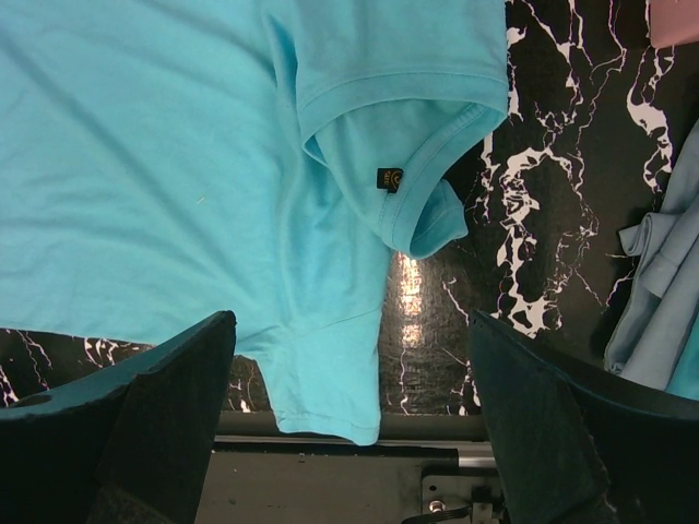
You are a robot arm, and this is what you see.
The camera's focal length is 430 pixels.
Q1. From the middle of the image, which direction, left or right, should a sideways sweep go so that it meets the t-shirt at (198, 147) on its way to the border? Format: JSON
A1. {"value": "left"}

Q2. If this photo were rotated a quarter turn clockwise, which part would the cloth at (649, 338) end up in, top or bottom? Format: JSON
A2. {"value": "bottom"}

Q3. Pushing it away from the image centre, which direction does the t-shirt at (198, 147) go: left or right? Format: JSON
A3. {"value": "left"}

